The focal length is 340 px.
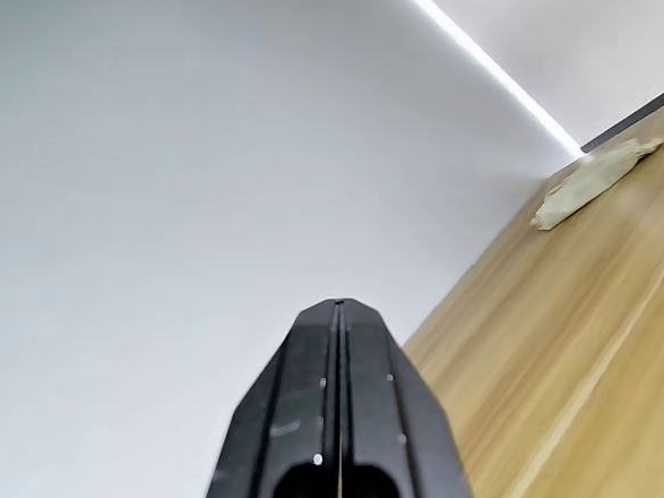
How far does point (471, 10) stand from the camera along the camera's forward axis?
0.842 meters

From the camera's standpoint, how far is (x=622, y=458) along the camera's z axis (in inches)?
9.85

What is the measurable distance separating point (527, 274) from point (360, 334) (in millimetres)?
625

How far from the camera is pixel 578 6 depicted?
0.699m

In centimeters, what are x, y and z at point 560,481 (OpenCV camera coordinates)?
(19.1, 19.4, 27.3)

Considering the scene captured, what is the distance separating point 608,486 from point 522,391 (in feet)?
0.500

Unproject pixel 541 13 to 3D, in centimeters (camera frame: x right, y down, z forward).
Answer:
(44.2, -49.7, 75.0)

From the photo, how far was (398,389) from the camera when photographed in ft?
0.199

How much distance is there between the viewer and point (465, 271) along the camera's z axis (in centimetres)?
79.3

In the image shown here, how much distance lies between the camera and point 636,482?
0.751 ft

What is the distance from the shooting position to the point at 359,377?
0.062 meters

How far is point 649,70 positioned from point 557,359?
665mm

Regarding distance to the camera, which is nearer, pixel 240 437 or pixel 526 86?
pixel 240 437

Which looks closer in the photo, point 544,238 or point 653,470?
point 653,470

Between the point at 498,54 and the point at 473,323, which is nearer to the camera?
the point at 473,323

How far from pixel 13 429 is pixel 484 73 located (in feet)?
4.029

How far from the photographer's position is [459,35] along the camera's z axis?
2.921 ft

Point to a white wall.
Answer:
(193, 144)
